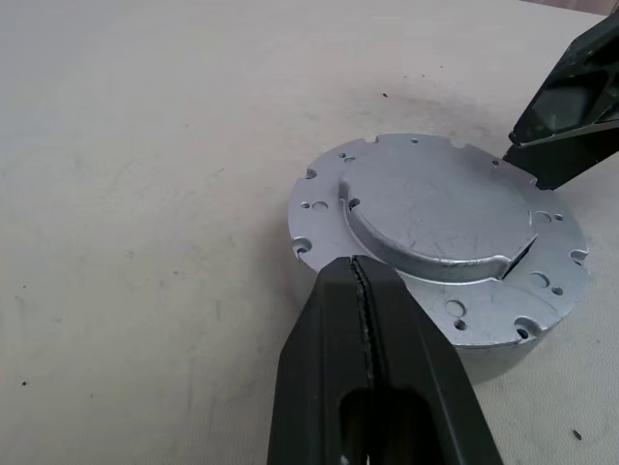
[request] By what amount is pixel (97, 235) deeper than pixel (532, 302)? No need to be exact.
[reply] 5 centimeters.
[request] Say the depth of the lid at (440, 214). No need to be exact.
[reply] 12 centimeters.
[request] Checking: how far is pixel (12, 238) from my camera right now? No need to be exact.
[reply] 15 centimeters.
